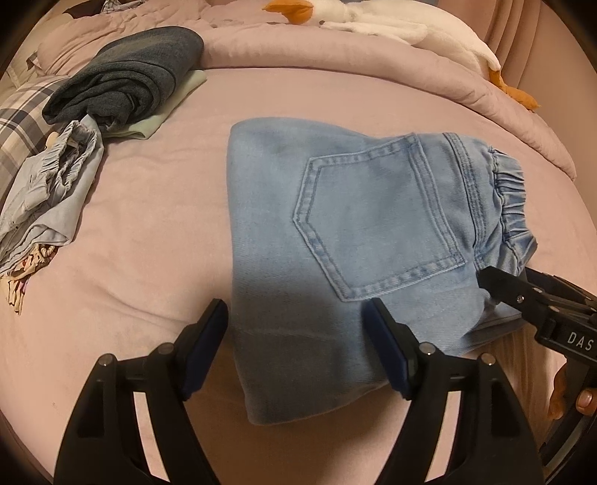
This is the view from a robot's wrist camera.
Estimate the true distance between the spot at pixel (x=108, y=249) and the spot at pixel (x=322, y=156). The real-world distance between the spot at pixel (x=108, y=249) and the spot at pixel (x=322, y=156) is approximately 176 millimetres.
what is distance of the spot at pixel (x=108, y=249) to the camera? The range from the camera to the spot at pixel (x=108, y=249) is 130 millimetres.
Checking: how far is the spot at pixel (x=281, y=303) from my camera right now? The camera's distance to the spot at pixel (x=281, y=303) comes out to 114 millimetres.
